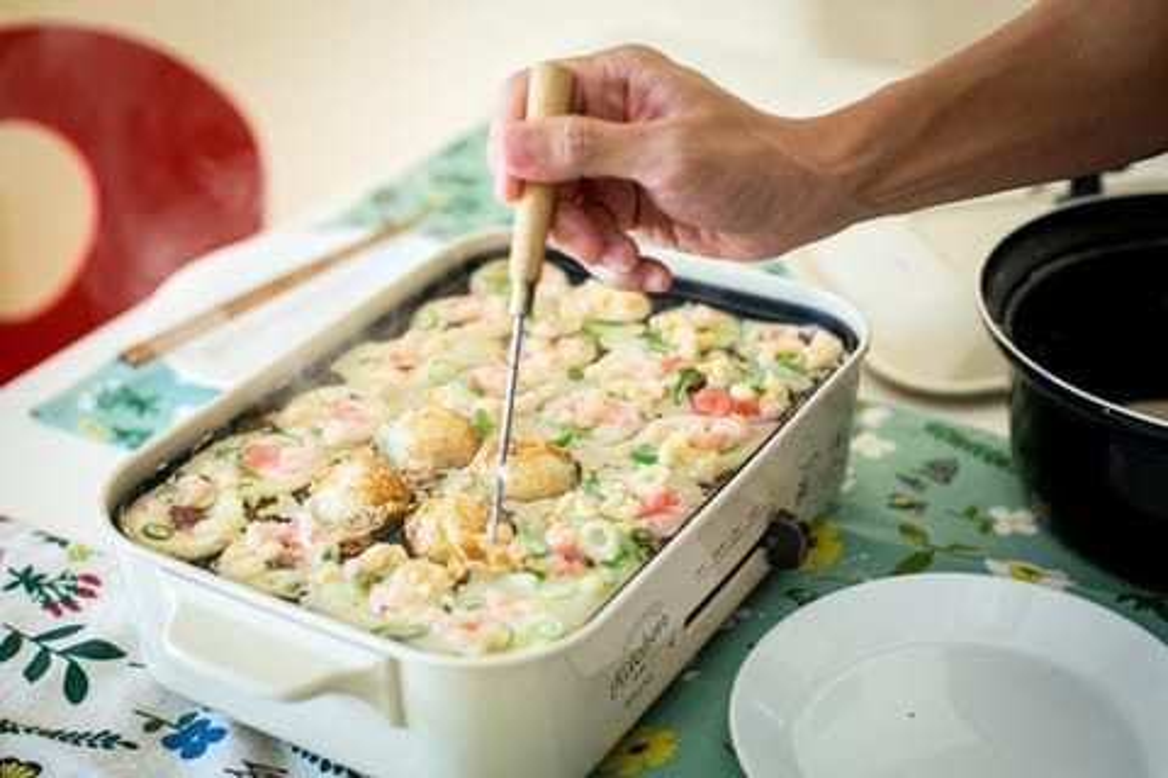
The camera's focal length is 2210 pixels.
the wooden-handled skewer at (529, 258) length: 22 centimetres.
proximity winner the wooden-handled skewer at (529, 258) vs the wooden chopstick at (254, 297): The wooden-handled skewer.
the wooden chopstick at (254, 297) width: 1 centimetre.
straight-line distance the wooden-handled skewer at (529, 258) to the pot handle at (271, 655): 22 centimetres.
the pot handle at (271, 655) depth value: 92 centimetres.
